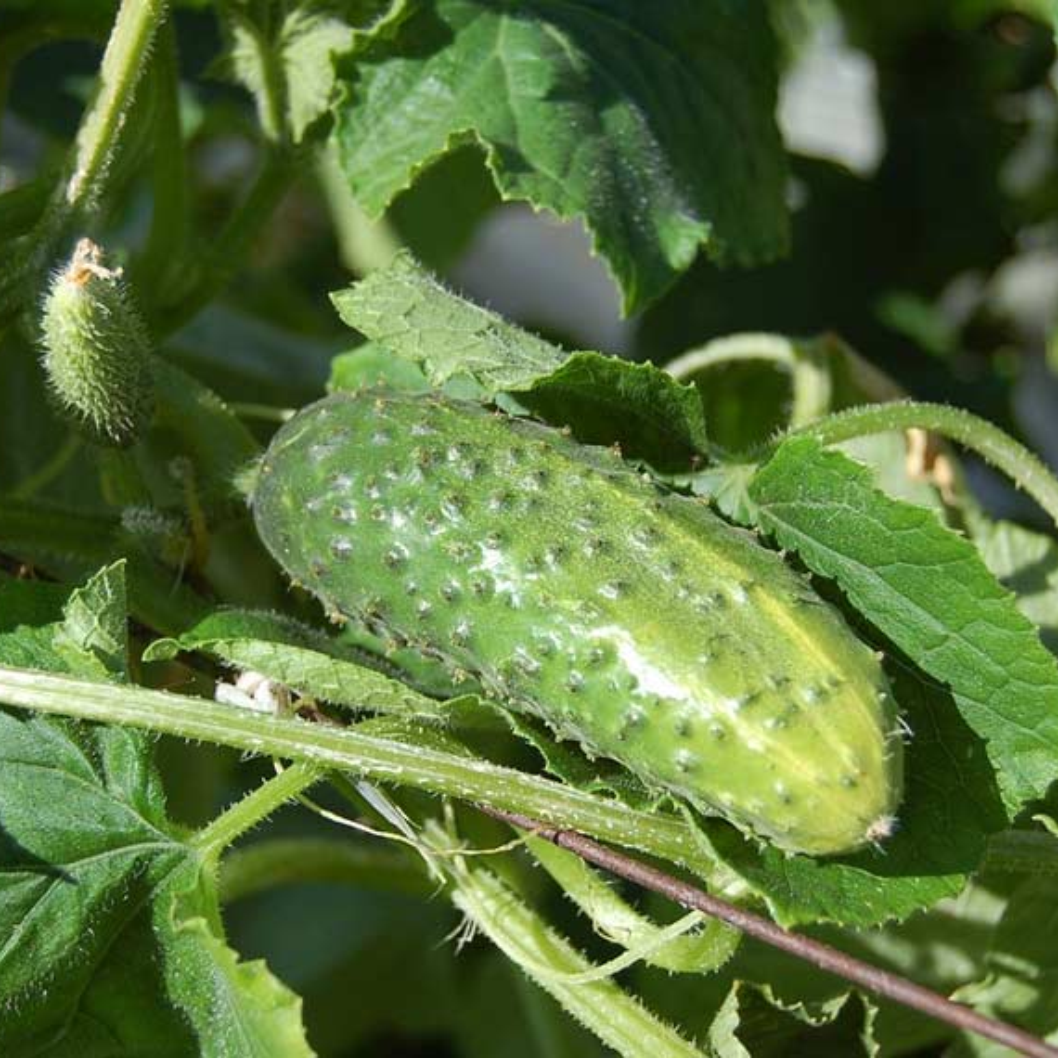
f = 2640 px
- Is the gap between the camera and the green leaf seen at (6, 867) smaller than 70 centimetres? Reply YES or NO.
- YES
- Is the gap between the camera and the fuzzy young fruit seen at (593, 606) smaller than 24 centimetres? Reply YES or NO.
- NO
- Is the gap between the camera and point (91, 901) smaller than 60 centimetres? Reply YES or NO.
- YES
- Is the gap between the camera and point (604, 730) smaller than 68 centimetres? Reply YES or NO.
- YES
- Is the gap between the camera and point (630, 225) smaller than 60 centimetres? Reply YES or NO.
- YES
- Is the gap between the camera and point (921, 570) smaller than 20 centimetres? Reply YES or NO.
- NO
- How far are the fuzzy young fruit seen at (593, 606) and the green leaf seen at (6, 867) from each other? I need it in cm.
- ~9.7 centimetres
